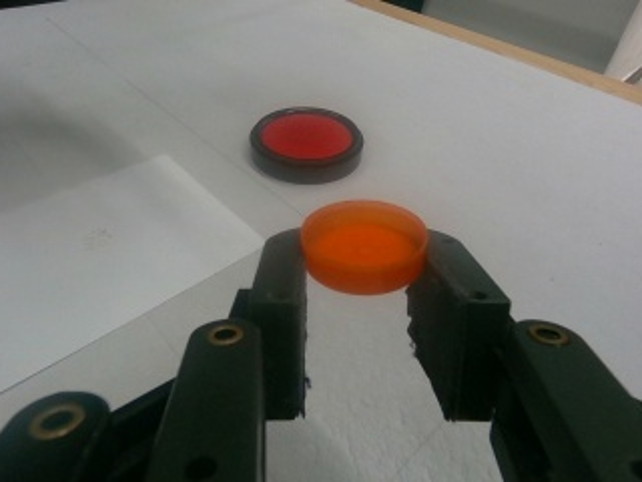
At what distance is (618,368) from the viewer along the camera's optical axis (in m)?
0.172

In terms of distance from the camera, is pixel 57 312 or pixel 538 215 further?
pixel 538 215

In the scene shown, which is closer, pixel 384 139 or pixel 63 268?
pixel 63 268

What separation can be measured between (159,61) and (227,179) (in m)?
0.179

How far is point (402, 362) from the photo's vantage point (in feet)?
0.558

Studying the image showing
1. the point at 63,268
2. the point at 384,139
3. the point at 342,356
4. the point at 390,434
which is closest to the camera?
the point at 390,434

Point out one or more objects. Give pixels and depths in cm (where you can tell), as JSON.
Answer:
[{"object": "flat orange cap", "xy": [366, 246]}, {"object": "dish", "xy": [305, 145], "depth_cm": 25.7}]

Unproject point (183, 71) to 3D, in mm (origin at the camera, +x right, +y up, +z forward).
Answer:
(-111, 137, 351)

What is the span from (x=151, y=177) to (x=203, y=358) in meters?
0.209

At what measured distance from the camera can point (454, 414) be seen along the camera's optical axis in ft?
0.253

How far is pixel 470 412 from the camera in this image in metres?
0.076

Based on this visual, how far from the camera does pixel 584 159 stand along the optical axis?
0.284m

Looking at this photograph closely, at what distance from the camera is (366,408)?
15.6cm

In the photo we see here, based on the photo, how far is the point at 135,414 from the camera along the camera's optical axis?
64 millimetres

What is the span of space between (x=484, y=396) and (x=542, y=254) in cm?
16.6

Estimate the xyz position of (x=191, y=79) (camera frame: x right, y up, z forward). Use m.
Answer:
(-0.101, 0.126, 0.340)

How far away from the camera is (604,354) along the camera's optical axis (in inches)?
6.94

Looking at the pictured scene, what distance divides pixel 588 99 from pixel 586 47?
1.332 metres
